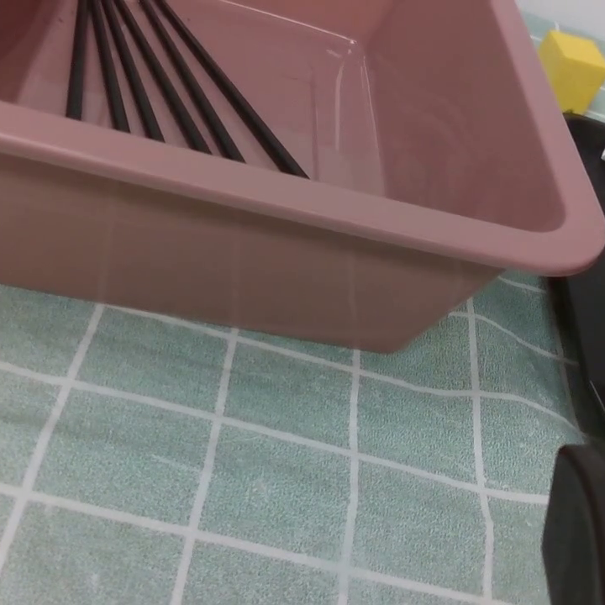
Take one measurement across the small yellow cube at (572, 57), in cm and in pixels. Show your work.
Actual size ≈ 4.8 cm
Endpoints: (561, 32), (591, 102)
Apparent size = √((591 − 561)² + (102 − 32)²) = 76 px
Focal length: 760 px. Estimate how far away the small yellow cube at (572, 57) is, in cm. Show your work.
Distance from the camera = focal length × actual size ÷ apparent size = 760 × 4.8 ÷ 76 = 48.0 cm
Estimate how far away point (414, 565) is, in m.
0.236
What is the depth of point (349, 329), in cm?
27.3
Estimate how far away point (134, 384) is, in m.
0.247
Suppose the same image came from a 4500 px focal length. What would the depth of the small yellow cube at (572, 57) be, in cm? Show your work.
Distance from the camera = focal length × actual size ÷ apparent size = 4500 × 4.8 ÷ 76 = 284.2 cm
